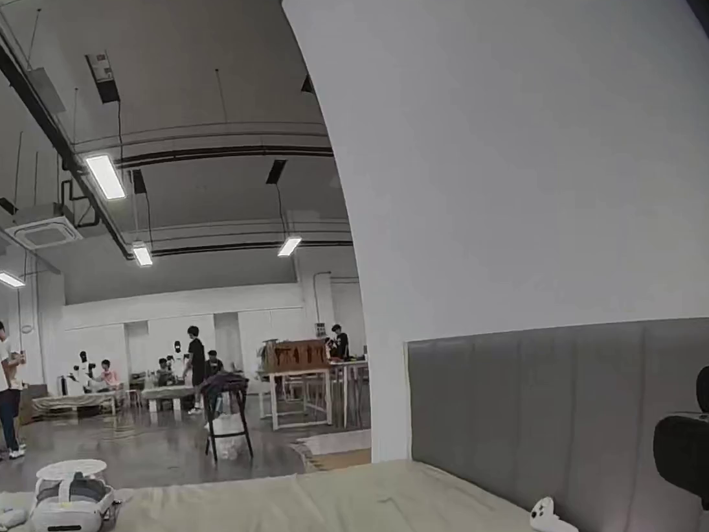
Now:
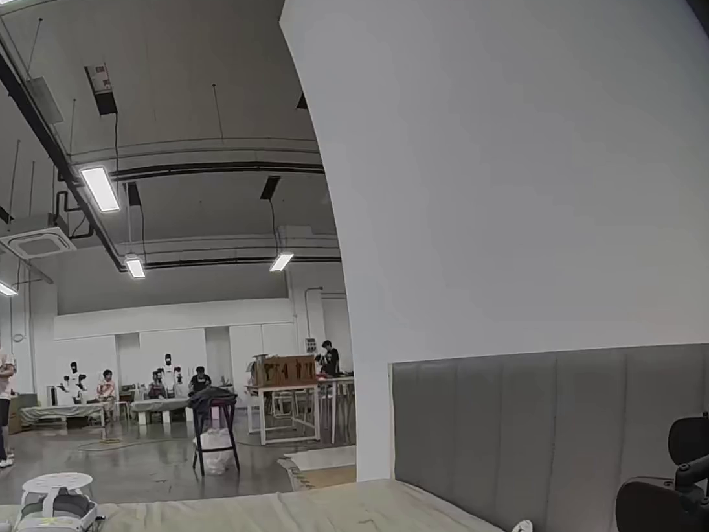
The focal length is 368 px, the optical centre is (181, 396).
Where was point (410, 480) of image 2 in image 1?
[427, 460]
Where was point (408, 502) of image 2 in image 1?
[426, 481]
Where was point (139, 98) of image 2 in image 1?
[142, 85]
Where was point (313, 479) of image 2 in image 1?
[326, 463]
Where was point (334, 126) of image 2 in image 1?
[341, 106]
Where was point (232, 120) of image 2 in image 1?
[236, 105]
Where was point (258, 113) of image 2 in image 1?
[262, 97]
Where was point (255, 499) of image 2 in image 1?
[272, 481]
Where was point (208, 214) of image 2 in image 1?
[214, 200]
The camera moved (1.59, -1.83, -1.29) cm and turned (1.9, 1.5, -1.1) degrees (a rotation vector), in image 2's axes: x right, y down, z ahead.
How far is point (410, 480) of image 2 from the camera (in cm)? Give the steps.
Match in image 1: (427, 460)
Lens distortion: too large to triangulate
Depth by eye: about 97.8 cm
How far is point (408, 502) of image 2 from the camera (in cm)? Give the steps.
Match in image 1: (426, 481)
Lens distortion: too large to triangulate
Depth by eye: about 84.7 cm
